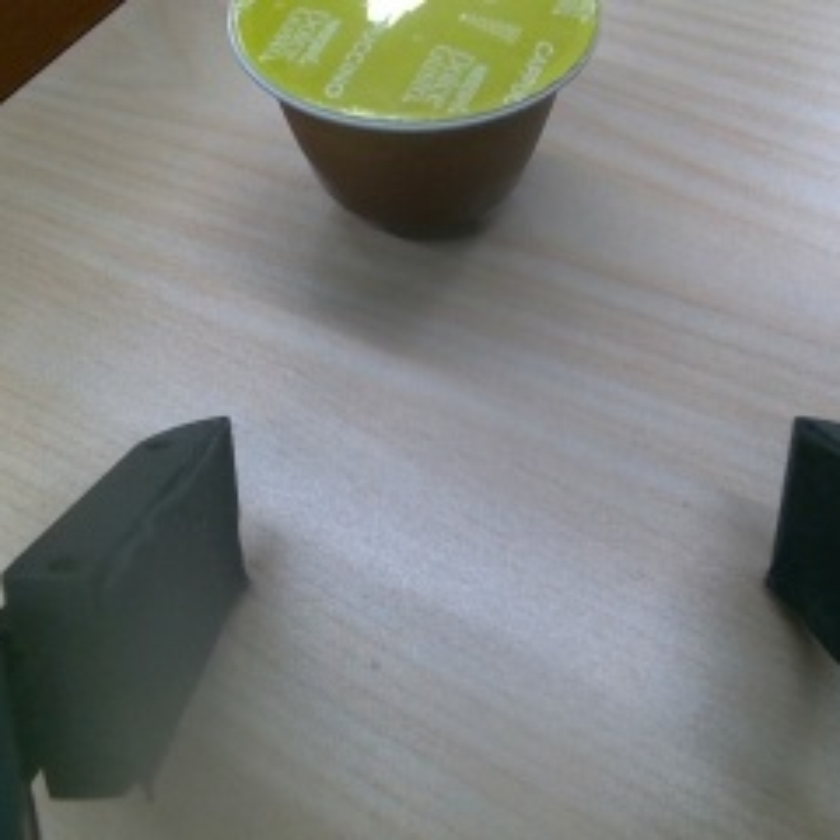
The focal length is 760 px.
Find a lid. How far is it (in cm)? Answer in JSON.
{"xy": [376, 61], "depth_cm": 10.1}
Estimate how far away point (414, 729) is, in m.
0.096
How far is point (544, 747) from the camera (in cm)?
9.5
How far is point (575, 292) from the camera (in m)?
0.129
